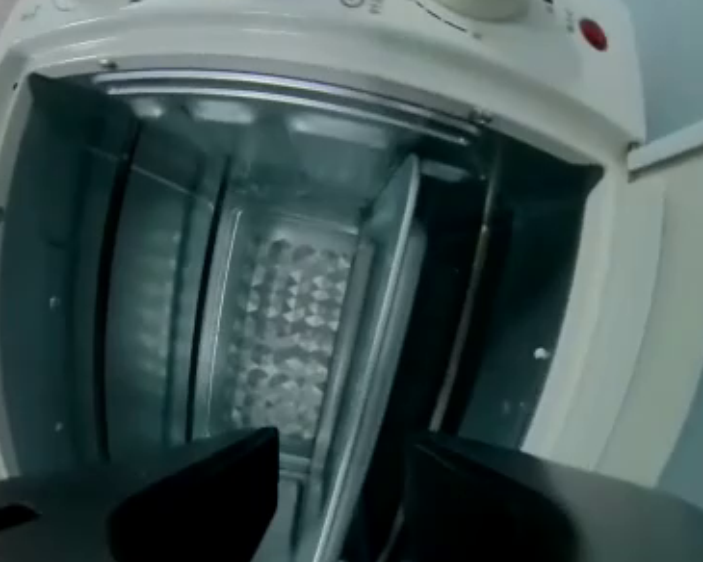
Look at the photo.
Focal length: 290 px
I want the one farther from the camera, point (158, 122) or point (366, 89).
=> I'd go with point (158, 122).
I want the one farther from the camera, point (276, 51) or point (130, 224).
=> I'd go with point (130, 224).
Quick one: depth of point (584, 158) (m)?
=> It's roughly 0.07 meters from the lens.
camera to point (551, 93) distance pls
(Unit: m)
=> 0.06 meters or so.
